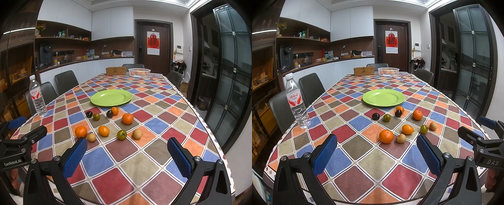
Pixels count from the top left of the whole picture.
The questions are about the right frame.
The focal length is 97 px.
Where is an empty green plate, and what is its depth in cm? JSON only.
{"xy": [383, 97], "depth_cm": 52.2}
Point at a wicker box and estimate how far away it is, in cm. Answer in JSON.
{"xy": [364, 70], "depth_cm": 111.5}
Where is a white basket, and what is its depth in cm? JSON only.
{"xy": [388, 71], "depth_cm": 100.9}
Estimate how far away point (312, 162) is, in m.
0.055
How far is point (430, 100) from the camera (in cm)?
48.8
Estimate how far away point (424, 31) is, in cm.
161.4
